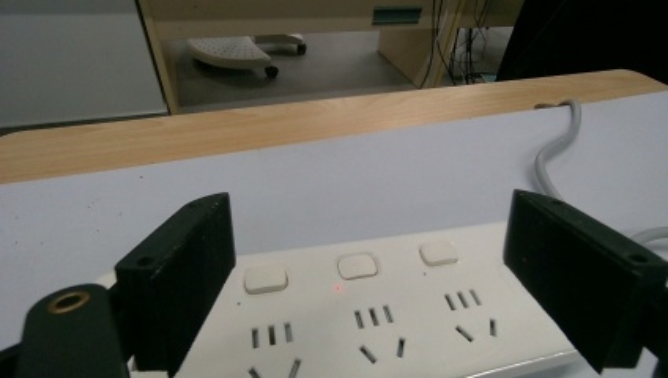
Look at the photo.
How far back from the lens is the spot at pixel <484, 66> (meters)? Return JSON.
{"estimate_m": 1.816}
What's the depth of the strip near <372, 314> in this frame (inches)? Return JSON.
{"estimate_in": 5.7}
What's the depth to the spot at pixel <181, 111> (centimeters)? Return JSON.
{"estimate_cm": 145.1}
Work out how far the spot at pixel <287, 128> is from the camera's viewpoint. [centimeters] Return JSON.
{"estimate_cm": 32.6}
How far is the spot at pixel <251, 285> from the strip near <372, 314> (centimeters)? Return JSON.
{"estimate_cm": 5.3}
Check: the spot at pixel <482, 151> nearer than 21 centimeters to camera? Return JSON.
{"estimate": false}
